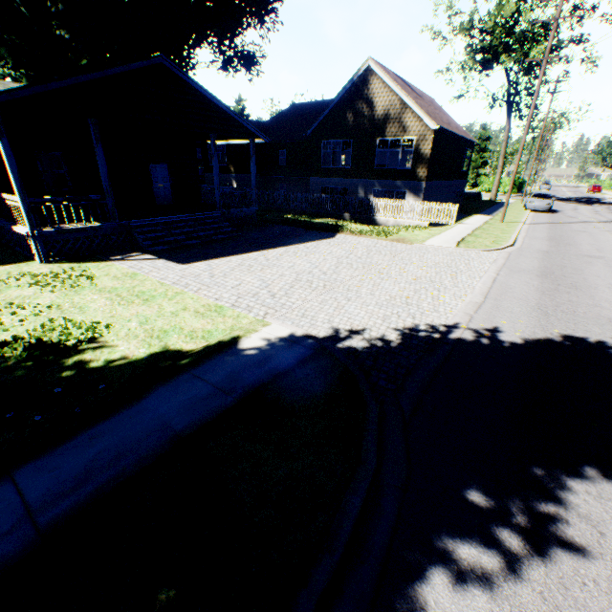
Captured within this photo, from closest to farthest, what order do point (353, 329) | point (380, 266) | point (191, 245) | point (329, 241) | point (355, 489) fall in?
point (355, 489), point (353, 329), point (380, 266), point (191, 245), point (329, 241)

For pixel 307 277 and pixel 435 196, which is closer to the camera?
pixel 307 277

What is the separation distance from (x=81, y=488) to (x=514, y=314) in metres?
8.59

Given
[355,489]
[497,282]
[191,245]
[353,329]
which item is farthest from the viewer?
[191,245]

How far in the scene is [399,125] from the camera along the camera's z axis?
71.9ft

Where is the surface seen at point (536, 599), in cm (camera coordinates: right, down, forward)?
(184, 233, 243)

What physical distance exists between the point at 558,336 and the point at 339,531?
631cm

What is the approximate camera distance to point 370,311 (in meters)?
7.20

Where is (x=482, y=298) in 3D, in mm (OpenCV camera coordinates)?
(4716, -192, 8180)

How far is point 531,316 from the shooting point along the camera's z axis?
23.7 feet

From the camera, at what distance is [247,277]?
30.9 ft

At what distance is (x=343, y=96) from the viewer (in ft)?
77.2

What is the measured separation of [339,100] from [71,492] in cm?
2782

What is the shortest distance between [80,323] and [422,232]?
1618cm

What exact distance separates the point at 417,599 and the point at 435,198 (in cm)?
2732

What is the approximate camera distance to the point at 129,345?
574 cm

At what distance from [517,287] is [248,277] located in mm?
8089

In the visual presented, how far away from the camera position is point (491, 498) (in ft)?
10.3

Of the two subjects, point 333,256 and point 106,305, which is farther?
point 333,256

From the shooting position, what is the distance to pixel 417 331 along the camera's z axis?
6.41 m

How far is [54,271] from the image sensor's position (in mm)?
9641

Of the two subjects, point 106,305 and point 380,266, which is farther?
point 380,266

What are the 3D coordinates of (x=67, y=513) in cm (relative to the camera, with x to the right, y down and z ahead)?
(-222, 194, 285)
